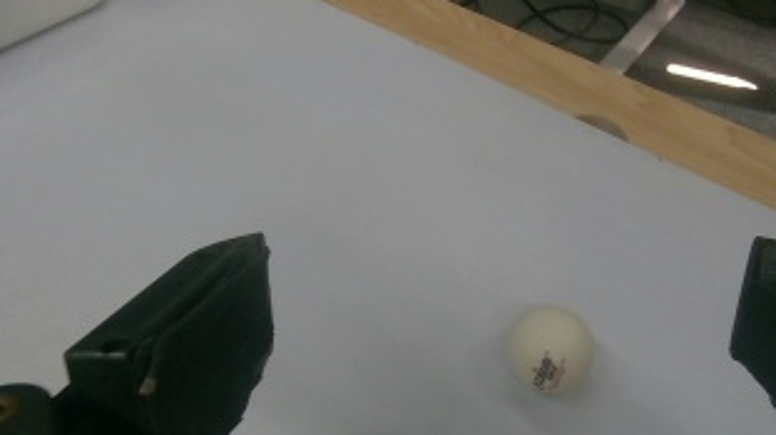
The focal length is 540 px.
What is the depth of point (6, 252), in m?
0.28
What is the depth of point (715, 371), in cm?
27.3
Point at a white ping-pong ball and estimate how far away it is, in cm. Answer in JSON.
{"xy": [550, 341], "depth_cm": 23.5}
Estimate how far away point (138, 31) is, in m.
0.40
